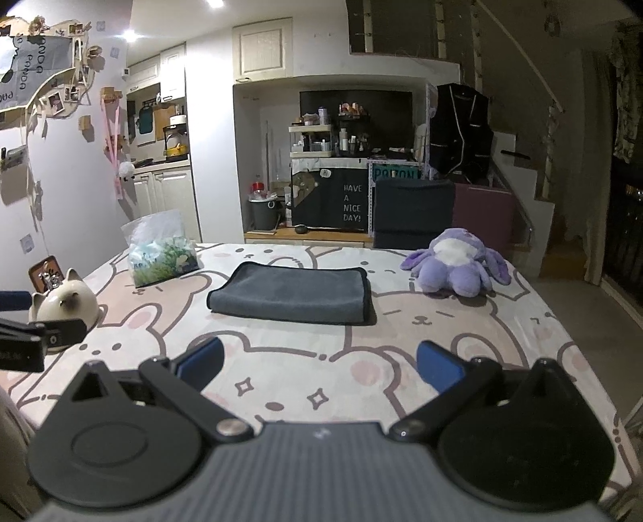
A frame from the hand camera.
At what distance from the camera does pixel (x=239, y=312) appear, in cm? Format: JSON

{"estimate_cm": 52.1}

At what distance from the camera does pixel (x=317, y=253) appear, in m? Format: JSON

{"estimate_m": 0.773}

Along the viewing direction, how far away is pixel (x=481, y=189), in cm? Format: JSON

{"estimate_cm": 172.1}

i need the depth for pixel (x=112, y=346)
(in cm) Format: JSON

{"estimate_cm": 43.1}

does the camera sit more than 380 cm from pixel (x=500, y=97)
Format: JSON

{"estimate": false}

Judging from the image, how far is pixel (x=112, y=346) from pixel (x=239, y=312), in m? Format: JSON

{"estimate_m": 0.253}

